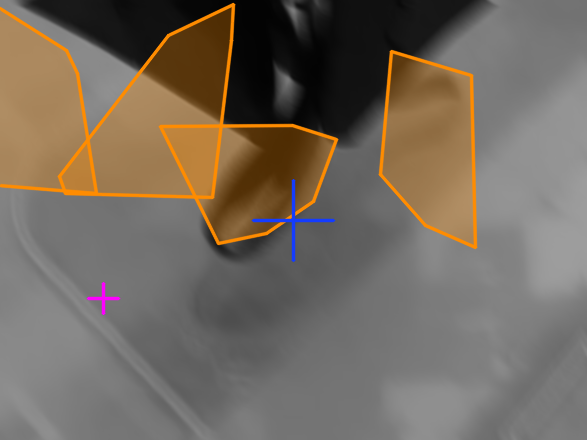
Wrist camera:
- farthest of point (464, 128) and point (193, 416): point (464, 128)
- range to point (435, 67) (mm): 152
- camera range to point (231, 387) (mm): 126
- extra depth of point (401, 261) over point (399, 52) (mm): 62
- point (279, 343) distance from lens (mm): 129
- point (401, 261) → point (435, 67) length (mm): 52
